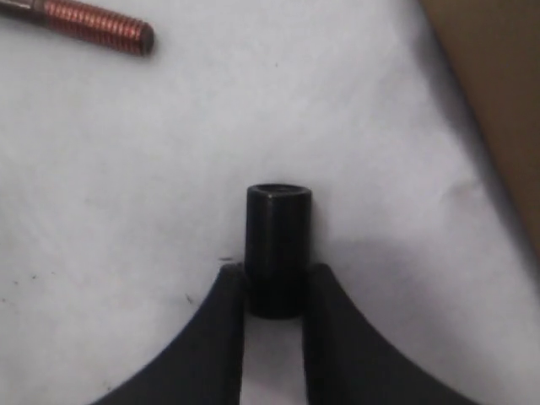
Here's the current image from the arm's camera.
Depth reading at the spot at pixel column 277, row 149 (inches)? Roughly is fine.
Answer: 5 inches
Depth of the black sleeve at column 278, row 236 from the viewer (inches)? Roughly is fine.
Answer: 4 inches
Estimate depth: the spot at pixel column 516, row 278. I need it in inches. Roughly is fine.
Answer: 5 inches
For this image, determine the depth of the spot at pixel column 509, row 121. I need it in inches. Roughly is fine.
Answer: 4 inches
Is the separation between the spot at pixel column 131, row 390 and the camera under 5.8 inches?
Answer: Yes
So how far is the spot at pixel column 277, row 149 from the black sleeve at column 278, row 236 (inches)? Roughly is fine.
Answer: 1 inch
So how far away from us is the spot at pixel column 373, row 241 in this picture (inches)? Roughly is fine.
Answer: 5 inches
